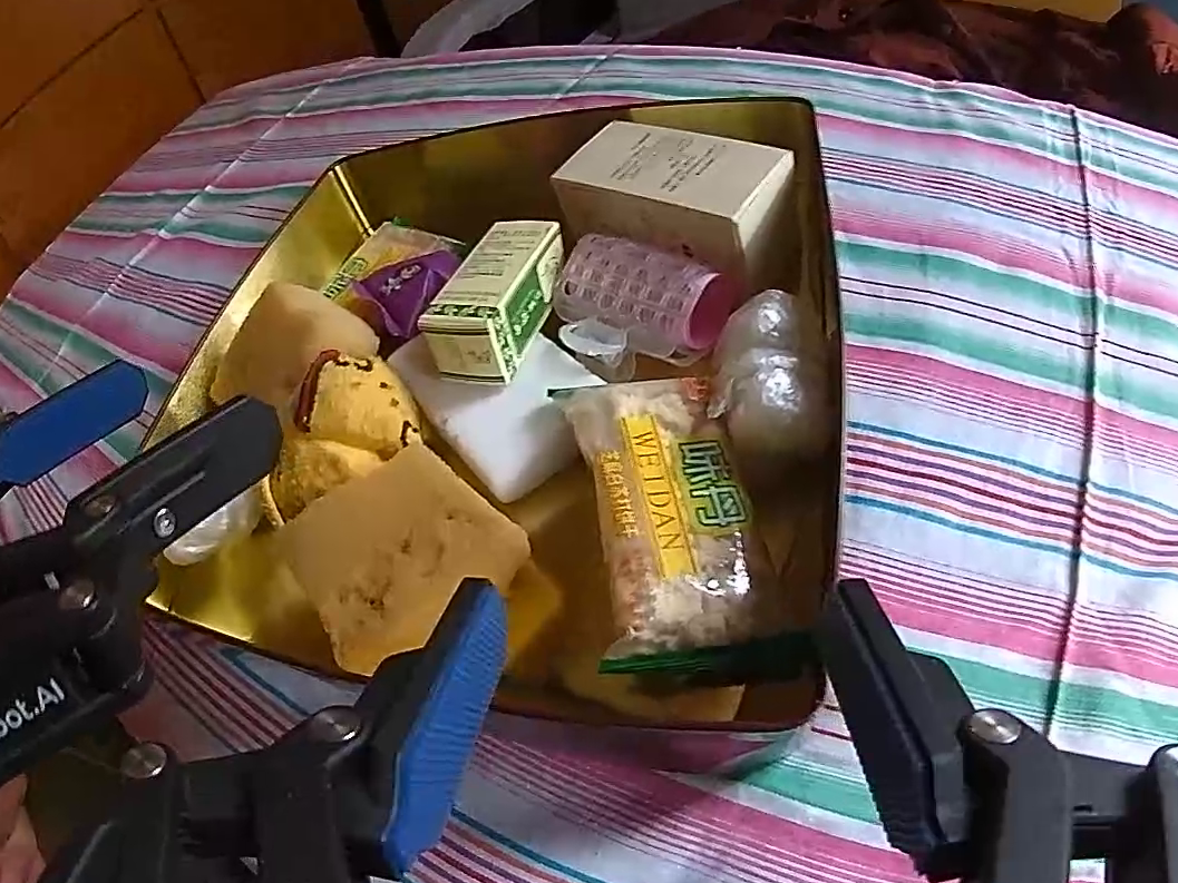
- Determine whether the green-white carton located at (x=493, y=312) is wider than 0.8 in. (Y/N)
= Y
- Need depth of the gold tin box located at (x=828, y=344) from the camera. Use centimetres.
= 21.2
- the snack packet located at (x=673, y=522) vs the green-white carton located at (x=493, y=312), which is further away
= green-white carton
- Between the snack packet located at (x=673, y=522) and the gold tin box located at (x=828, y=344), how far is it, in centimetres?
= 7.4
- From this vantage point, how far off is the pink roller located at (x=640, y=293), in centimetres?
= 26.3
